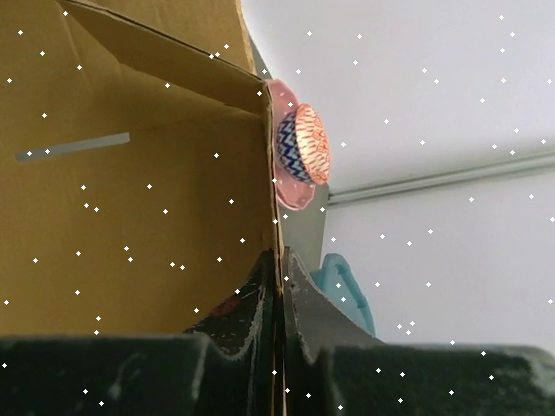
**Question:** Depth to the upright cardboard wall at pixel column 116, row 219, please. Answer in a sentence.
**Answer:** Relative to the camera, the upright cardboard wall at pixel column 116, row 219 sits at a depth of 18 centimeters.

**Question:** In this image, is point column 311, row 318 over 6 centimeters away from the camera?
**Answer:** Yep.

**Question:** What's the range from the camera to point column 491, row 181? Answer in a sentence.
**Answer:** The camera sees point column 491, row 181 at a depth of 77 centimeters.

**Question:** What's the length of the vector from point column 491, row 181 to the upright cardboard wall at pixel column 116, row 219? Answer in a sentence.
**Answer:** A straight line from point column 491, row 181 to the upright cardboard wall at pixel column 116, row 219 would be 77 centimeters long.

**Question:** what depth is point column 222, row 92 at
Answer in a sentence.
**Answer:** The depth at point column 222, row 92 is 16 centimeters.

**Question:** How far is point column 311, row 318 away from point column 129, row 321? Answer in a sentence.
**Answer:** The real-world distance between point column 311, row 318 and point column 129, row 321 is approximately 13 centimeters.

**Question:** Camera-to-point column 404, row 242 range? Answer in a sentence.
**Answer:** Measured from the camera, point column 404, row 242 is 77 centimeters away.

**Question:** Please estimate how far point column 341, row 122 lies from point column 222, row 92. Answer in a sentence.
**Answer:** The straight-line distance between point column 341, row 122 and point column 222, row 92 is 64 centimeters.

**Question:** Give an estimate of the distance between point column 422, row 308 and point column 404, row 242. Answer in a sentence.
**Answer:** The Euclidean distance from point column 422, row 308 to point column 404, row 242 measures 15 centimeters.

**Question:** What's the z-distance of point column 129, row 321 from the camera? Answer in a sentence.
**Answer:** Measured from the camera, point column 129, row 321 is 18 centimeters away.

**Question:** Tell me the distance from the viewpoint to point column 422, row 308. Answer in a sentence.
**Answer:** The camera sees point column 422, row 308 at a depth of 67 centimeters.

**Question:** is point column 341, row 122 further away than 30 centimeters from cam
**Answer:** Yep.

